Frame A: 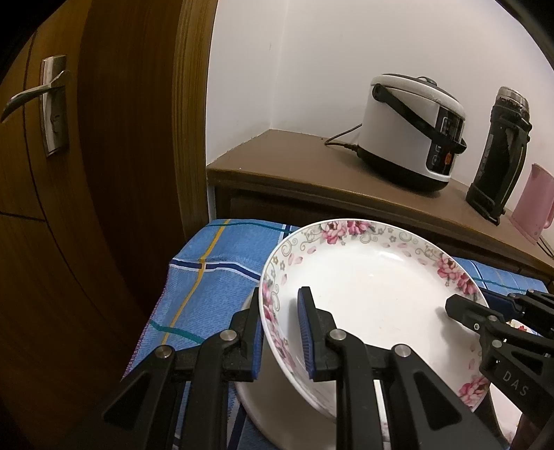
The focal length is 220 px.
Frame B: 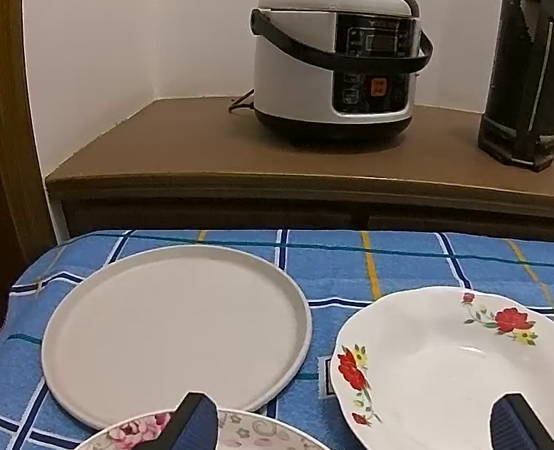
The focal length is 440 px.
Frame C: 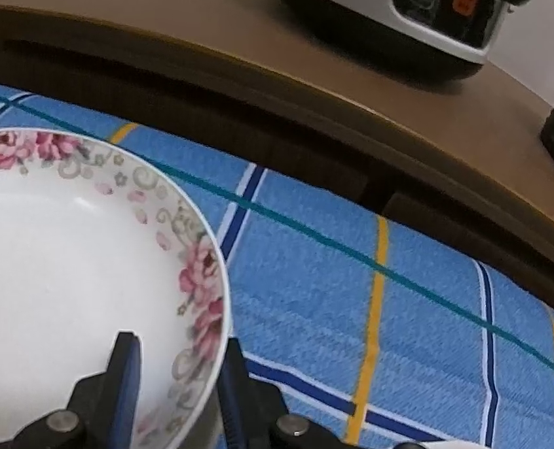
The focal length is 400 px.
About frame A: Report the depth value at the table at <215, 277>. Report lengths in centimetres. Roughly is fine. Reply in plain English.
Estimated at 19 cm.
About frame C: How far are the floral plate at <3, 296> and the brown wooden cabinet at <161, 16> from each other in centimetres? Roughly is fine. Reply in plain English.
Roughly 22 cm.
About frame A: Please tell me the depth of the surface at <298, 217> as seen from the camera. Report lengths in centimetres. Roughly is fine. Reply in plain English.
The camera is 31 cm from the surface at <298, 217>.
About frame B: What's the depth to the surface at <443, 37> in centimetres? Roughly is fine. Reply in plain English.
It's about 72 cm away.
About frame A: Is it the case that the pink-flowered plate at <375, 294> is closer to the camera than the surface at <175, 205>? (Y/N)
Y
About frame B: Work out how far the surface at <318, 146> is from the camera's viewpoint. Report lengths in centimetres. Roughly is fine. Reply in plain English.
The surface at <318, 146> sits about 53 cm away.
